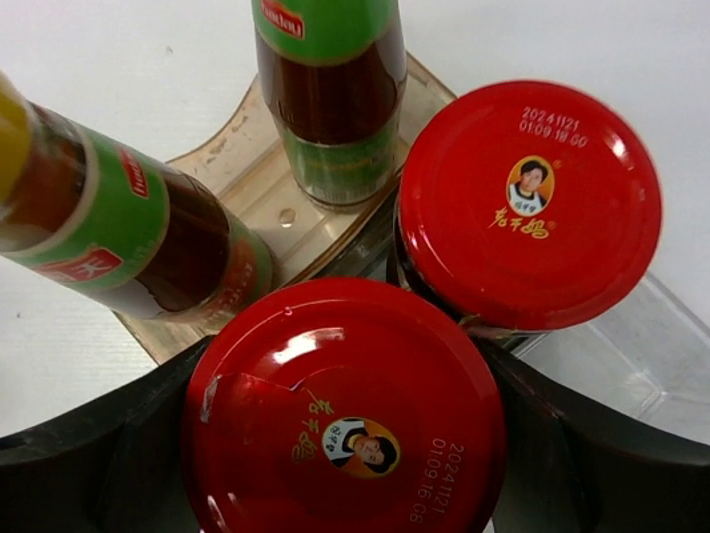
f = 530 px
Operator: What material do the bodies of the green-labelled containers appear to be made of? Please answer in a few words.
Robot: Transparent glass
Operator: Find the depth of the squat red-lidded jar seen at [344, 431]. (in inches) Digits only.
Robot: 3.8
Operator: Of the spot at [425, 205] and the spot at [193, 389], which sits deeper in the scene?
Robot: spot at [425, 205]
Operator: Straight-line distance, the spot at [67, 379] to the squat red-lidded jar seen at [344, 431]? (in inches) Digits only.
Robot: 8.8
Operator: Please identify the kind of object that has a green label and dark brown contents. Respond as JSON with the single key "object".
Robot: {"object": "bottle"}
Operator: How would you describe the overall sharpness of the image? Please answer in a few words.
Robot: Slightly soft and grainy
